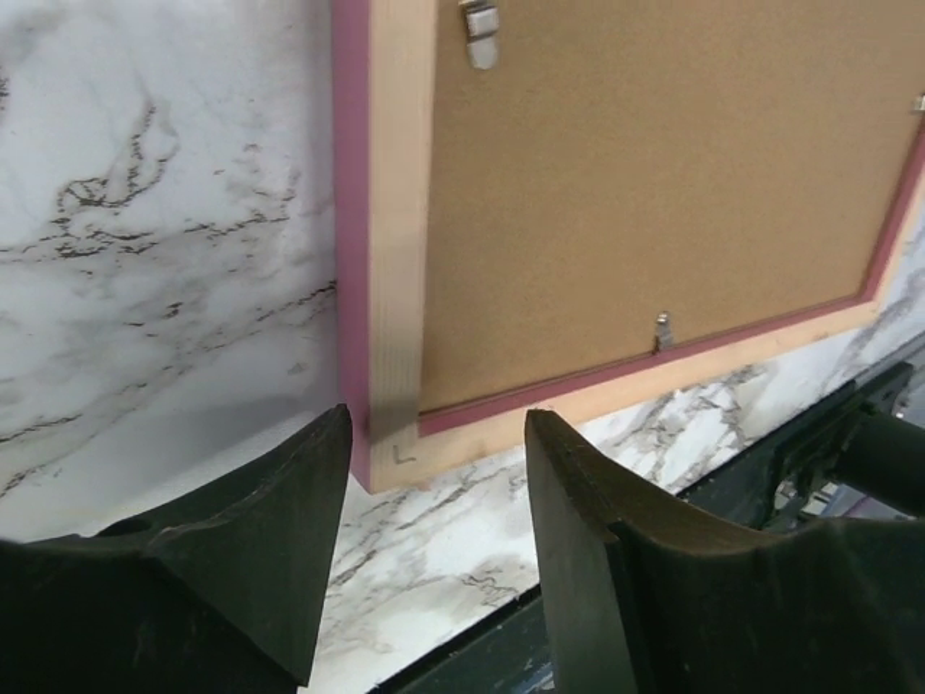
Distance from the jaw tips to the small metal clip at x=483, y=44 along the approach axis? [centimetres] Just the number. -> 6.5
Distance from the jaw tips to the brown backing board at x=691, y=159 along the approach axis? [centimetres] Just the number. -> 9.9
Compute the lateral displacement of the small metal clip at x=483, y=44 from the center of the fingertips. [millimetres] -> 11 to the right
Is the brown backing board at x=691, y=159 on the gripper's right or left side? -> right
